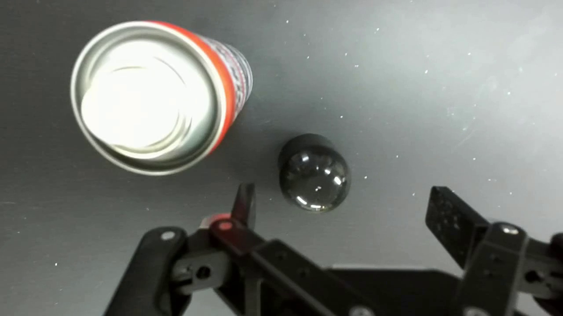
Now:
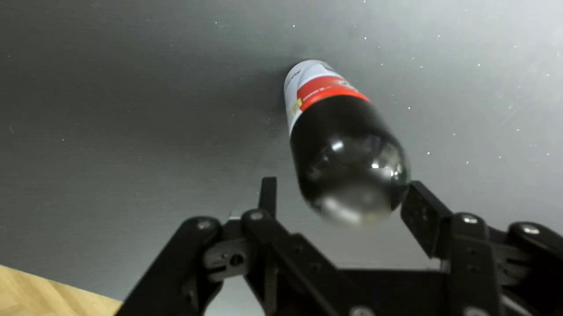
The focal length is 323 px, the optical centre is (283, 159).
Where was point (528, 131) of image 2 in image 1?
[486, 160]
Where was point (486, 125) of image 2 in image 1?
[437, 149]
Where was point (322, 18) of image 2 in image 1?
out of view
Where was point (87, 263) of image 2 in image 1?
out of view
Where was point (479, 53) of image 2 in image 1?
[427, 59]
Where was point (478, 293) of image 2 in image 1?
on the gripper
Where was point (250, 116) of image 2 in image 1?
hidden
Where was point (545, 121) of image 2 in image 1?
[506, 151]
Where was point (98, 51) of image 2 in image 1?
out of view
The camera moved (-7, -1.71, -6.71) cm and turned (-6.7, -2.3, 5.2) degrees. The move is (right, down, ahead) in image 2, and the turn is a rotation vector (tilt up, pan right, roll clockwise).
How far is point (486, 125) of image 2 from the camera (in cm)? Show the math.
Match in image 1: (437, 149)
Lens distortion: small
Corrected for the turn = (437, 149) rotated by (6.7, 2.3, -5.2) degrees = (452, 95)
Shift in x = 452 − 486 = -34 px
Pixels from centre = 452 − 283 = 169 px
Depth = (focal length × move right − pixels from centre × move ahead) ÷ shift = (323 × (-7) − 169 × (-6.71)) ÷ (-34) = (-2261 − (-1133.99)) ÷ (-34) = -1127.01 ÷ (-34) = 33.1 cm
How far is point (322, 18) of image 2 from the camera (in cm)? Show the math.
Match in image 1: out of view, so can't triangulate
Depth ≈ 28.4 cm
